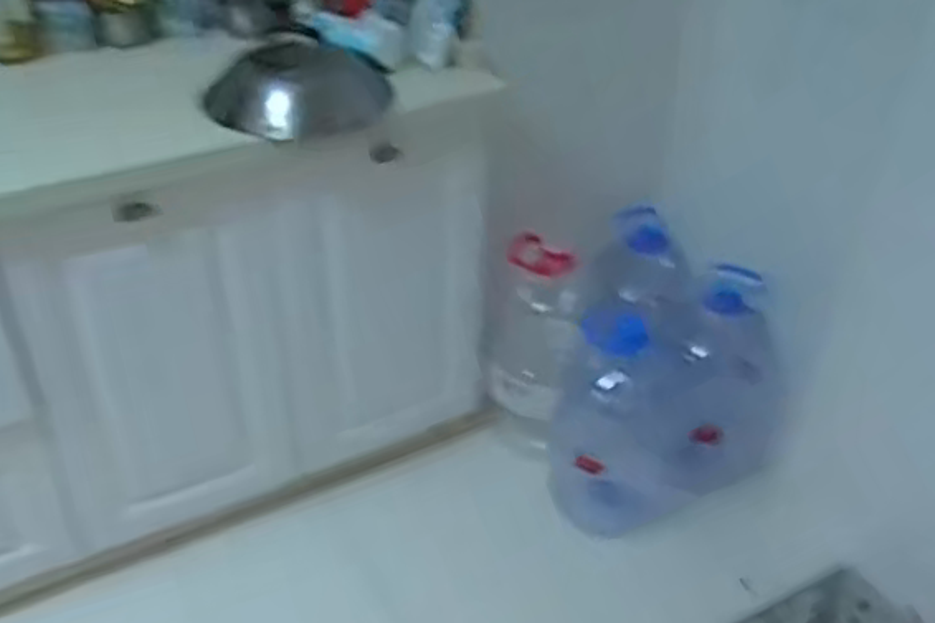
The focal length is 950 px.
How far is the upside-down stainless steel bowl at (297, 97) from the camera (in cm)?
146.8
